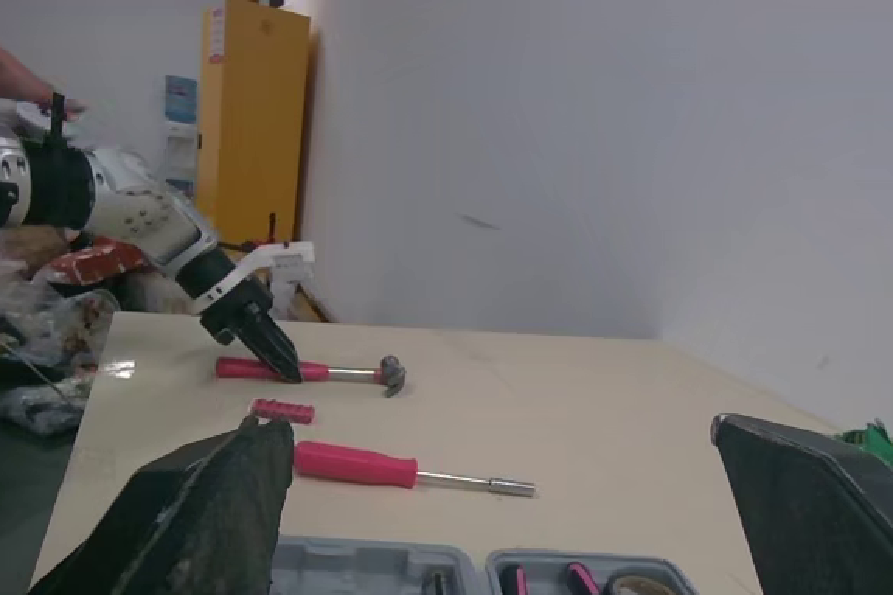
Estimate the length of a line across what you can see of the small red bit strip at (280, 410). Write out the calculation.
Actual span ≈ 4.9 cm
Edge pixels: (252, 406), (314, 415)
Apparent span = sqrt((314 - 252)^2 + (415 - 406)^2) = 63 px
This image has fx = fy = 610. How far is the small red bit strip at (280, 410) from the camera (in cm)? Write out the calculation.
Depth = focal length * actual span / apparent span = 610 * 4.9 / 63 = 47.4 cm
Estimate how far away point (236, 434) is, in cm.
8.4
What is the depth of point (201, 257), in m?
0.507
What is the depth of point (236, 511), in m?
0.075
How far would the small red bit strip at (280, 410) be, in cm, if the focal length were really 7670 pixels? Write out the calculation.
Depth = focal length * actual span / apparent span = 7670 * 4.9 / 63 = 596.6 cm
